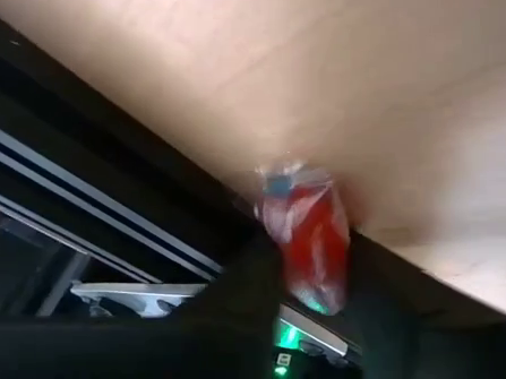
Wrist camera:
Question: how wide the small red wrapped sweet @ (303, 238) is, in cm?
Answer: approximately 1.6 cm

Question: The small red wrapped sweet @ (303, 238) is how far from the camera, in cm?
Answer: approximately 8.0 cm

